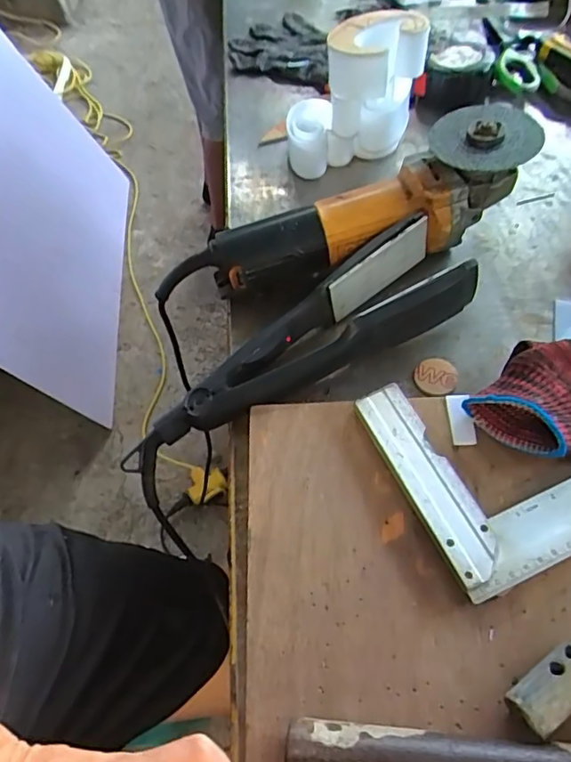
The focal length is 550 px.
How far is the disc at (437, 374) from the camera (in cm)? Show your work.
Endpoints: (412, 377), (457, 377)
True span ~ 3.6 cm
Span in the image = 457 - 412 = 45 px
Depth = focal length * true span / span in the image = 550 * 3.6 / 45 = 44.0 cm
